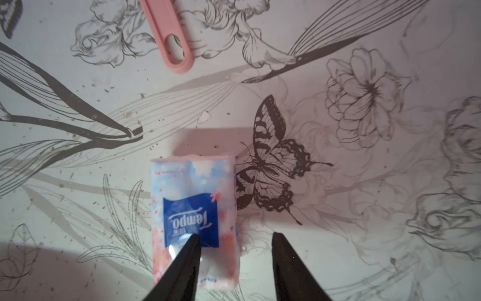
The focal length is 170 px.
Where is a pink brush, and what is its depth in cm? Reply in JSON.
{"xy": [161, 15], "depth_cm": 12.9}
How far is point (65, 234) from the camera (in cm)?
14.1
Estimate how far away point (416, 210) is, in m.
0.113
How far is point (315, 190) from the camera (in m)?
0.119
